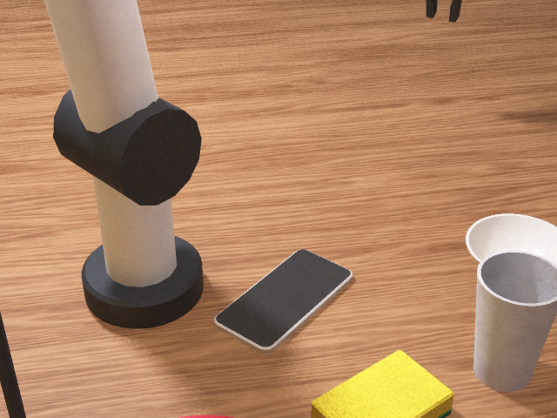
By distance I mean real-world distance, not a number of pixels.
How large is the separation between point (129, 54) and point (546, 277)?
0.400 m

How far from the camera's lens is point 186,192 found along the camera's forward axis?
103.1 centimetres

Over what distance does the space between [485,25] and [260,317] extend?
80.8 cm

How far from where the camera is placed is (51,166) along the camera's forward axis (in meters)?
1.079

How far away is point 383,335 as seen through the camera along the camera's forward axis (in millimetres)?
830

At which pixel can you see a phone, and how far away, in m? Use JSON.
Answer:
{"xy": [283, 300], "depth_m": 0.859}

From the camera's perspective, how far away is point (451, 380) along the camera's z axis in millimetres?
782

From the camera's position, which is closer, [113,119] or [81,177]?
[113,119]

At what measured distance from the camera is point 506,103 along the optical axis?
1.215 m

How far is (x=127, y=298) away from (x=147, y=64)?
0.229 metres

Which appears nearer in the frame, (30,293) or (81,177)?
(30,293)

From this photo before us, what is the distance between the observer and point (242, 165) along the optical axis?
42.60 inches

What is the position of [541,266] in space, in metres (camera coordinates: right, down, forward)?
(0.228, 0.049, 0.751)

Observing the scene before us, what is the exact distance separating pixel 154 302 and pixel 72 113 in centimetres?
19.3

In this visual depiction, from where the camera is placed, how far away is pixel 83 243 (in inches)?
37.39

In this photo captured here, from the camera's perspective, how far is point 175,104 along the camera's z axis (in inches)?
47.76

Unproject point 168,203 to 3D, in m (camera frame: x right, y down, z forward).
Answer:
(-0.103, -0.005, 0.811)

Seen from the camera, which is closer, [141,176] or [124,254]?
[141,176]
